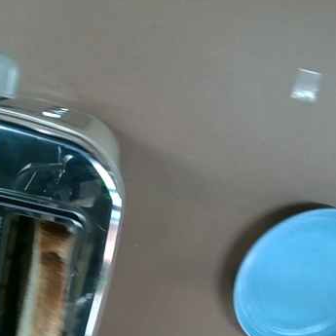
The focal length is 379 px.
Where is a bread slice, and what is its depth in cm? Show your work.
Position in the image: (43, 303)
Edges: (22, 300), (65, 308)
Size in pixels = sqrt((65 - 22)^2 + (308 - 300)^2) = 44 px
Real size: about 2.8 cm
Distance = focal length * real size / size in pixels = 379 * 2.8 / 44 = 24.1 cm
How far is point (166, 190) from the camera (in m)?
0.42
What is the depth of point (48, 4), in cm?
34.8
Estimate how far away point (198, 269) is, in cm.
45.3
